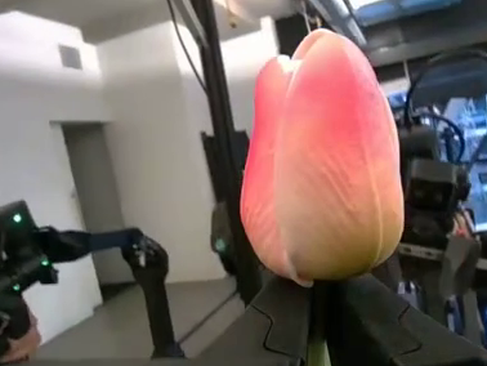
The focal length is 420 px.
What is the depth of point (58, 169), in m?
4.010
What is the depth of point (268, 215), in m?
0.082
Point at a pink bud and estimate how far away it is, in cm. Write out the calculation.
Location: (322, 155)
Edges: (247, 162), (398, 149)
Size in the image = √((398 − 247)² + (162 − 149)²) = 152 px
True size ≈ 3.1 cm
Depth = focal length × true size / size in the image = 420 × 3.1 / 152 = 8.6 cm
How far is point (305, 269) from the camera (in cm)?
8.3
